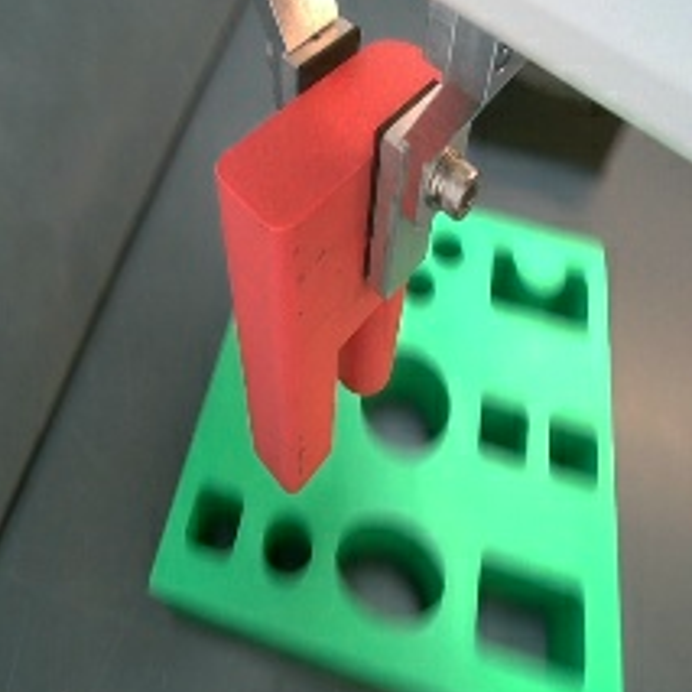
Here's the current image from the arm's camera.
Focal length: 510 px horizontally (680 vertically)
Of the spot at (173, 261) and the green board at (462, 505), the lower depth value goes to the green board at (462, 505).
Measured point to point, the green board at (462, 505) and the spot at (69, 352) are 27.0cm apart.
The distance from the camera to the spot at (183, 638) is 28.7cm.
